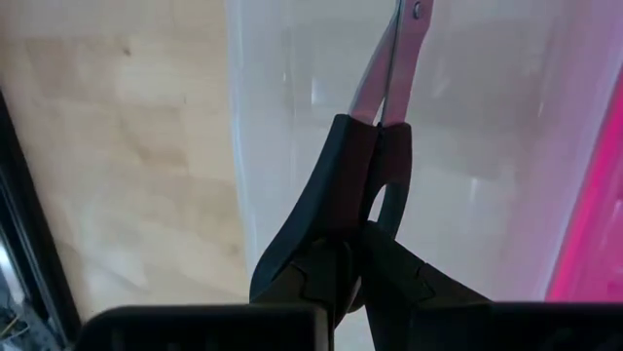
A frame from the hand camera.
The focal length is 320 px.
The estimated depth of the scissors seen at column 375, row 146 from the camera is 9.5 centimeters.
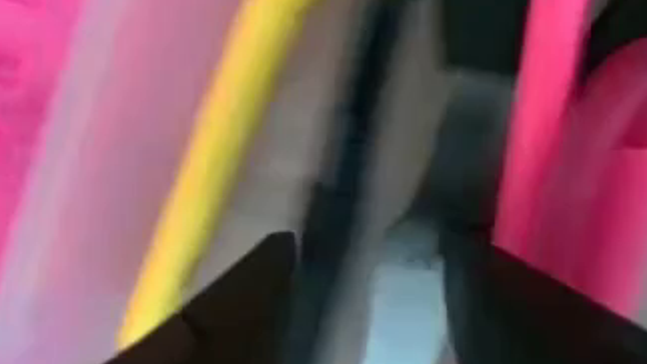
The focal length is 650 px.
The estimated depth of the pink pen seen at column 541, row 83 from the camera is 8.2 centimeters.
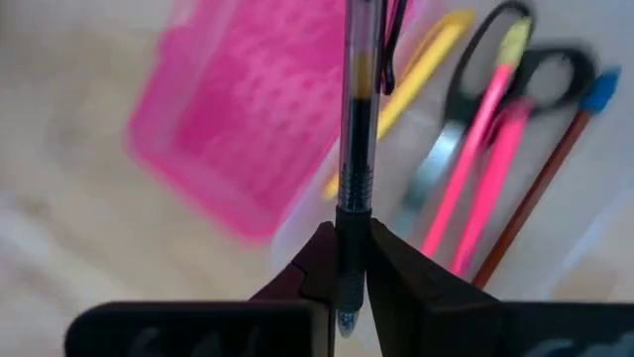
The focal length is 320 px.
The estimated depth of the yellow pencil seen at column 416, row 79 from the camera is 19.6 centimeters.
